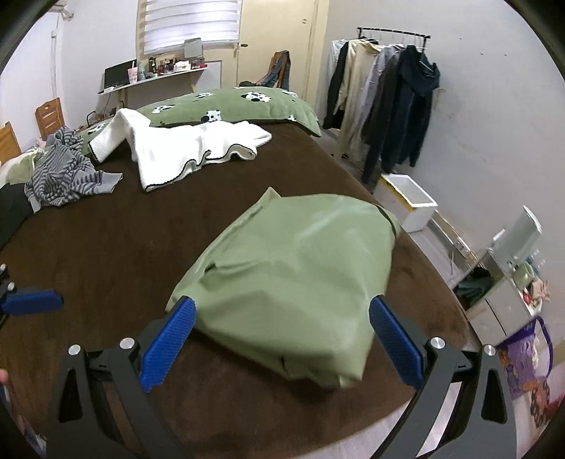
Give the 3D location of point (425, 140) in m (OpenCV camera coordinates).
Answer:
(0.947, -0.625, 1.092)

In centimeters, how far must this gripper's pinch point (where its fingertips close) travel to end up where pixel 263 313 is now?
12.6

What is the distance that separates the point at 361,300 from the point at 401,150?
124.0 centimetres

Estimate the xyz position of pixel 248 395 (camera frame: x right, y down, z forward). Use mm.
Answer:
(-42, 203, 219)

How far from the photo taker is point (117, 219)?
436mm

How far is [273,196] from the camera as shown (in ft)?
1.502

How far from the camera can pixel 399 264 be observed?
1.244 feet

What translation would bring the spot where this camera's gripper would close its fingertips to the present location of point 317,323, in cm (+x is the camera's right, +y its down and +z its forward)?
(4.0, 6.0, 9.7)

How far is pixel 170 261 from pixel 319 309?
28.6 centimetres

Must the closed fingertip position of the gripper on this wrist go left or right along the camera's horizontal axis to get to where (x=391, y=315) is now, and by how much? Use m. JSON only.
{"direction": "right", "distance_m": 0.050}

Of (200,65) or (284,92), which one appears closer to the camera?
(284,92)

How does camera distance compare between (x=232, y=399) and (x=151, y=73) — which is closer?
(x=232, y=399)

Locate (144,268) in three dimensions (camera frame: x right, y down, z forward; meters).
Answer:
(-0.257, 0.062, 0.349)

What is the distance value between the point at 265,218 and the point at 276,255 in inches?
3.69

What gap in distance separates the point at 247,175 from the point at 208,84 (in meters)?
1.941

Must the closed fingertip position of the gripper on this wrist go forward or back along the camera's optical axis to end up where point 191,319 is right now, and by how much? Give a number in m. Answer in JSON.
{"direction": "back", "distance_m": 0.025}

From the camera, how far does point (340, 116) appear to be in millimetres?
1260

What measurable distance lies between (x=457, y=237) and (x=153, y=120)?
168.7 centimetres

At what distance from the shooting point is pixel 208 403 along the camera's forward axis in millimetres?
205

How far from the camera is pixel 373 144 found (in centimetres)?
101.6

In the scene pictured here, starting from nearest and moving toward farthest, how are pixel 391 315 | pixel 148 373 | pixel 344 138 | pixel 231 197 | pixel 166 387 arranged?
1. pixel 148 373
2. pixel 391 315
3. pixel 166 387
4. pixel 231 197
5. pixel 344 138

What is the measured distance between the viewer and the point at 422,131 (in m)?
1.033

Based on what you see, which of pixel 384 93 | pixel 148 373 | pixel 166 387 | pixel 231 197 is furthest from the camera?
pixel 384 93

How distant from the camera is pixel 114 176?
1.786 feet

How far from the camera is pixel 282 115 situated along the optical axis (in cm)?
86.1

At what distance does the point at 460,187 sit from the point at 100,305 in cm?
158.0
